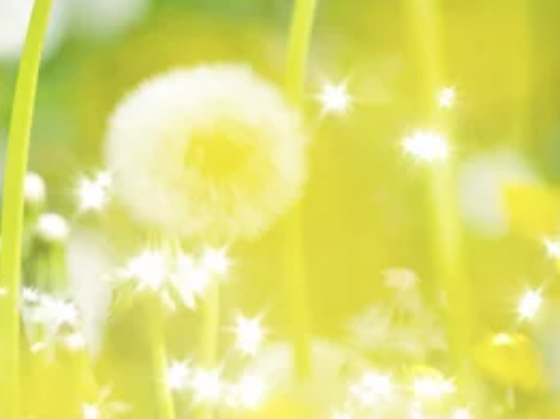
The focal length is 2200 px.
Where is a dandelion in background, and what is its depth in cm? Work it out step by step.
Location: (206, 152)
Endpoints: (105, 148), (304, 157)
Span in the image = √((304 − 105)² + (157 − 148)²) = 199 px
Actual span ≈ 4.4 cm
Distance = focal length × actual span ÷ span in the image = 2200 × 4.4 ÷ 199 = 48.6 cm
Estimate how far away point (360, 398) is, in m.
0.51
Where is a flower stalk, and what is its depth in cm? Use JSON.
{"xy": [16, 214], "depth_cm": 47.2}
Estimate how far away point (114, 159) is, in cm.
50.0
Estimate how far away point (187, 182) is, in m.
0.48
